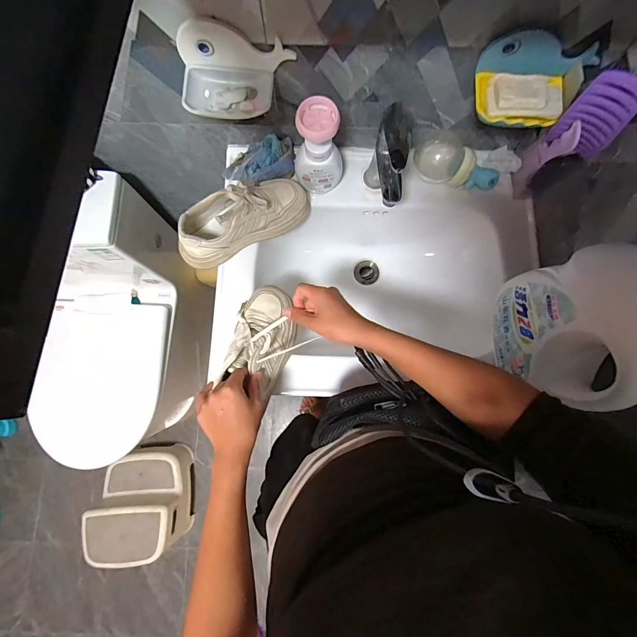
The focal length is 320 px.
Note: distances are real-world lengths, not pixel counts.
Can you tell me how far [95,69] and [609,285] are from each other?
19.95 inches

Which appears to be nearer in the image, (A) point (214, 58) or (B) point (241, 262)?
(A) point (214, 58)

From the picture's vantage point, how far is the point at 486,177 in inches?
23.21

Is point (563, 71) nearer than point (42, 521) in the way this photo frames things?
Yes

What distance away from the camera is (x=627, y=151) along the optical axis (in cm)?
42.9

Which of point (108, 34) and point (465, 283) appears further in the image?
point (465, 283)

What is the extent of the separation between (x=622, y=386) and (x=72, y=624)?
65.95 inches

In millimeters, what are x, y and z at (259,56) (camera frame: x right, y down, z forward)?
(-82, -364, 450)

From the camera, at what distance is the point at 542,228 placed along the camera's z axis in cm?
58.3

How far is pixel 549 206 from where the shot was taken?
1.863ft

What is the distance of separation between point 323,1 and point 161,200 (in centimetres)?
57.8

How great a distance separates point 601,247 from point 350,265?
0.45m

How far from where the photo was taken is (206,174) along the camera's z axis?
71.3cm

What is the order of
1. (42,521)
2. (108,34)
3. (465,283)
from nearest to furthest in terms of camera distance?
(108,34)
(465,283)
(42,521)

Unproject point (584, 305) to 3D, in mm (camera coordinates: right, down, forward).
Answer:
(304, -15, 370)

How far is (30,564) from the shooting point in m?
1.13

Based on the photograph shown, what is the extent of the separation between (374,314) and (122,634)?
1381 millimetres

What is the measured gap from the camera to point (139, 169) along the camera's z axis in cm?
70.2

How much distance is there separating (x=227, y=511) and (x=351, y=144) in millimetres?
626

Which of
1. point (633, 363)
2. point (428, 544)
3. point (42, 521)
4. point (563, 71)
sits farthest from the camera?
point (42, 521)

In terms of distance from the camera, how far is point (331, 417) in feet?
1.42

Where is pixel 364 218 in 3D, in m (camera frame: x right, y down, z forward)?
(0.100, -0.218, 0.704)

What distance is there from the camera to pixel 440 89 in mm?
502
